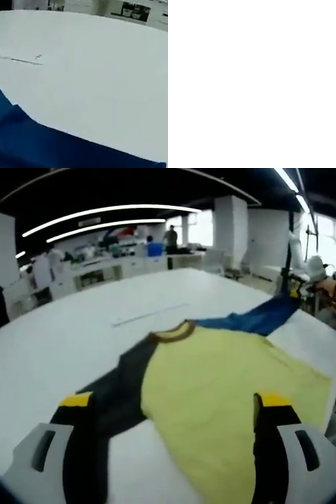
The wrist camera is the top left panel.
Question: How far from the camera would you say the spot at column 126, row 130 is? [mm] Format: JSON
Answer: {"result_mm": 265}

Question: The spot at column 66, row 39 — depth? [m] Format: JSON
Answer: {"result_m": 0.593}

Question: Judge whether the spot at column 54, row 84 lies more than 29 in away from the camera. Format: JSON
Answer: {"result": false}

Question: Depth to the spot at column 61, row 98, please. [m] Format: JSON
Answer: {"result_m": 0.333}

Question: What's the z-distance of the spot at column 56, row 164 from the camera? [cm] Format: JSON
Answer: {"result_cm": 20.9}

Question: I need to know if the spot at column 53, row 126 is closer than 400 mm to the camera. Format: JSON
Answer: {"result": true}

